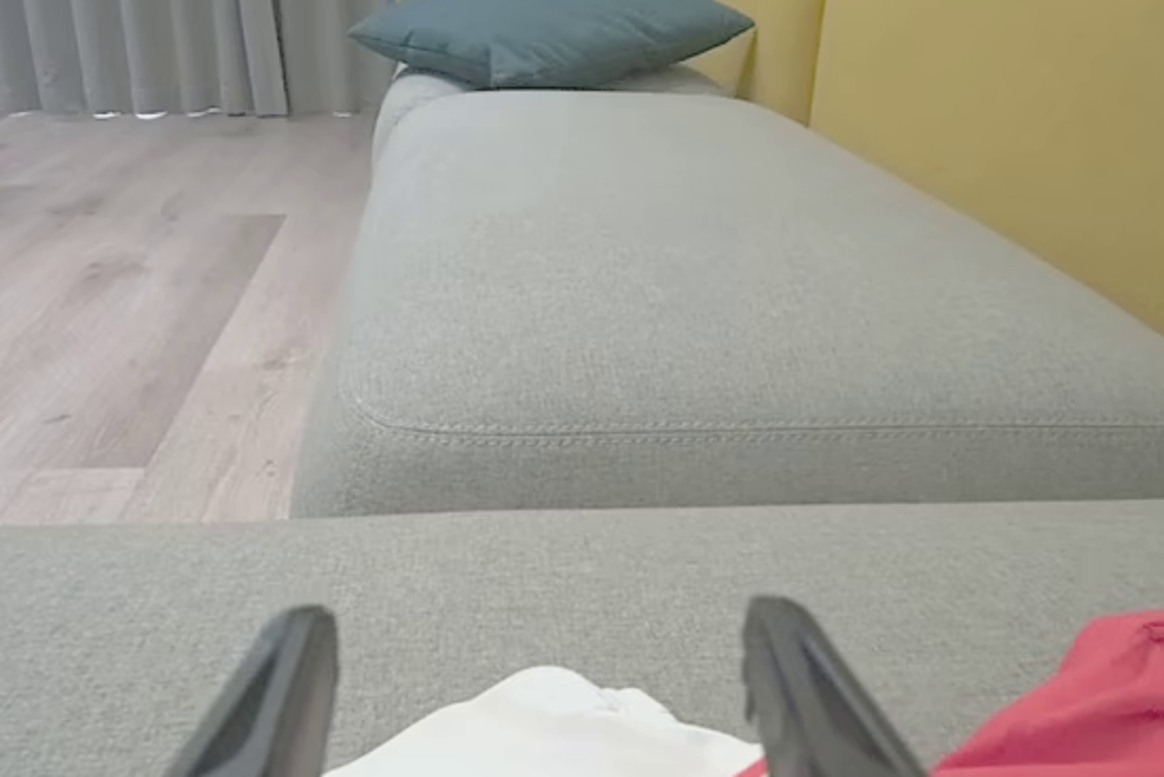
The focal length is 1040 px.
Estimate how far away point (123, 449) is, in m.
1.25
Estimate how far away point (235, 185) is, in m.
2.50
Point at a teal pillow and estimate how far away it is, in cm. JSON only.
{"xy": [566, 26], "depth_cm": 150.8}
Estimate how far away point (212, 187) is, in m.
2.49
